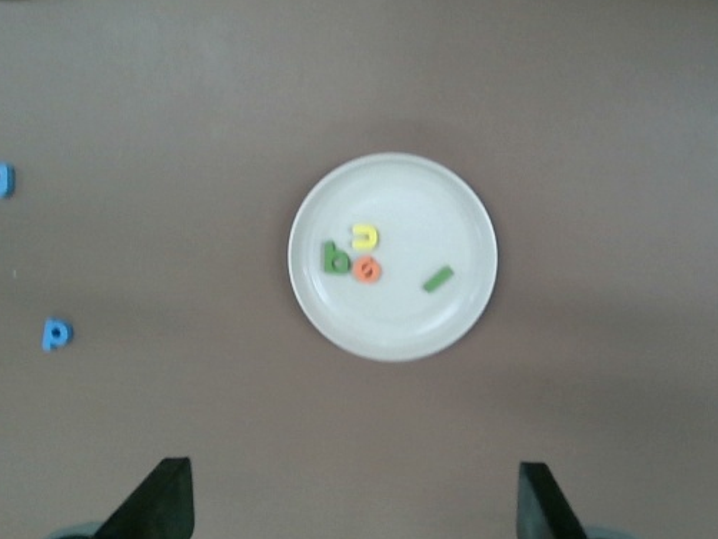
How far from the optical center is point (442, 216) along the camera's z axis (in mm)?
529

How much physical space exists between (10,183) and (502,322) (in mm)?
510

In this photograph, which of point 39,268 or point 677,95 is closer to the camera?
point 677,95

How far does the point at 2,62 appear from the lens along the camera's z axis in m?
0.555

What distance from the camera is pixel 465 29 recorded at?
0.500 m

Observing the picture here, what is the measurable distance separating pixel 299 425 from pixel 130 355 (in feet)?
0.634

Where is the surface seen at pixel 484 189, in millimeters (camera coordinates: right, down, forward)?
(121, -77, 526)

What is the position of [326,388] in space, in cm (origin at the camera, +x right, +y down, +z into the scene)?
(-3.3, 12.4, 58.3)

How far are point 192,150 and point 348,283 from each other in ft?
0.654

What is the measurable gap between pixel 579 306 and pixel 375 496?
0.980 ft

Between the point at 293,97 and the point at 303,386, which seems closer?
the point at 293,97

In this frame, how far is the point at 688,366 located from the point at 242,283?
46.0 cm

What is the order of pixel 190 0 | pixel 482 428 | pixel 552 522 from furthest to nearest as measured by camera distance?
pixel 482 428 → pixel 190 0 → pixel 552 522

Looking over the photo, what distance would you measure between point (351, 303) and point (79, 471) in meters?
0.368

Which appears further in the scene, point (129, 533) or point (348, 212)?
point (348, 212)

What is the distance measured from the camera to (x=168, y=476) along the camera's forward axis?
13.9 centimetres

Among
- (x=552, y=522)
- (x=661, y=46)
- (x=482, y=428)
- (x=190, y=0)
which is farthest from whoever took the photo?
(x=482, y=428)

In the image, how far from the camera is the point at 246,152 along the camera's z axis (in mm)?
544

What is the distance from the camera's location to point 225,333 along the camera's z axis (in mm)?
584

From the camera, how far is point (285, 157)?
0.541 meters

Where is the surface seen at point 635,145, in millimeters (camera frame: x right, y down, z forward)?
(260, -117, 502)

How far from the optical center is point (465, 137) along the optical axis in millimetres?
518

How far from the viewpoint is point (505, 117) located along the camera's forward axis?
1.676ft
